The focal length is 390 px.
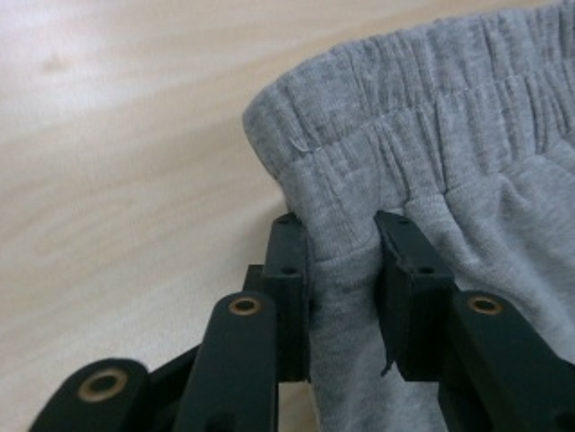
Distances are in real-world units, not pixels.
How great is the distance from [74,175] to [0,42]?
0.084 m

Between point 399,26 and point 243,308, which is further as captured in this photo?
point 399,26

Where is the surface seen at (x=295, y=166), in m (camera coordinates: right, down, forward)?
(0.002, -0.011, 0.089)

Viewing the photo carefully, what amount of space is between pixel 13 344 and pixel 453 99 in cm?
15.5

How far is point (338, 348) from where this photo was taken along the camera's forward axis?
85mm

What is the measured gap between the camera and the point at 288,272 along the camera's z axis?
0.232 feet

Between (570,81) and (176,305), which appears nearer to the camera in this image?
(570,81)

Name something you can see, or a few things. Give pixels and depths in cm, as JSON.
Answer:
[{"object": "waistband", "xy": [432, 108], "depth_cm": 10.2}]

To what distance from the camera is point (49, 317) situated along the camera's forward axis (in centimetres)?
13.7

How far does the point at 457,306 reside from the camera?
6.5 centimetres

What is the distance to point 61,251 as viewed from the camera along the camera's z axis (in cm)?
14.7

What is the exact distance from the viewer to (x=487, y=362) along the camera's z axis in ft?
0.173

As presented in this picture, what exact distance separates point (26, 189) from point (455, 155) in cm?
15.6

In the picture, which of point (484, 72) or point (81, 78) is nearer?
point (484, 72)

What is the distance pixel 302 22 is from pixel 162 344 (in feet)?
0.608

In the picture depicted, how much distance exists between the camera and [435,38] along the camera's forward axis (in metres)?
0.097

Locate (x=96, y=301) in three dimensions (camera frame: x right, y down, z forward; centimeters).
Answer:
(-6.7, 3.0, 14.1)

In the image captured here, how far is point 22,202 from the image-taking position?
15.4 cm
